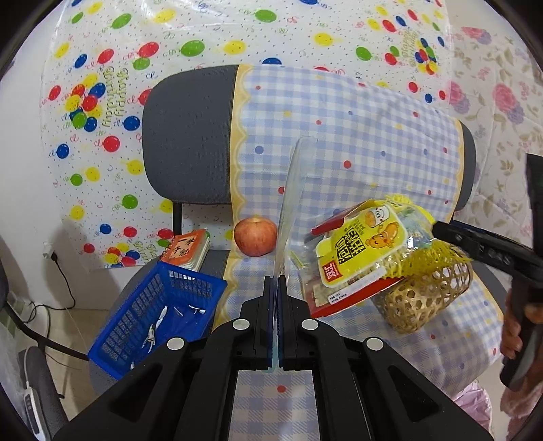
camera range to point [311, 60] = 370 millimetres
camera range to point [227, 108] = 317 millimetres
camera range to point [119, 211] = 466 millimetres
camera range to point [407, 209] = 241 millimetres
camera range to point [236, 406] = 163 millimetres
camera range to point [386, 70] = 404 millimetres
